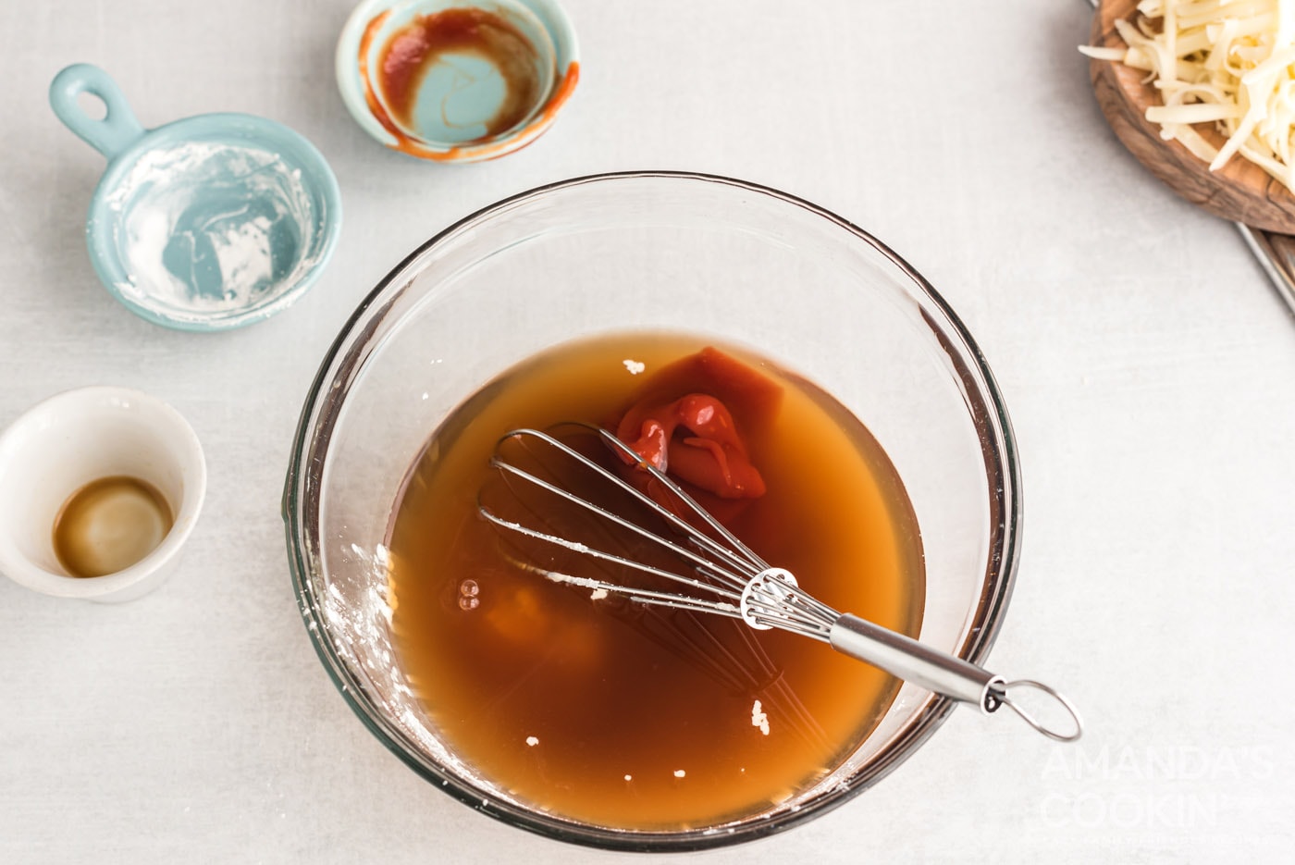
Operator: Can the hand, opened 40 centimeters, get around the glass mixing bowl at pixel (647, 287)?
Robot: yep
Operator: Is the teal measuring cup small enough across to fit a 16 centimeters opening?
Robot: yep
Operator: How long is the stainless steel whisk from one end to the other?
Robot: 18.4 centimeters
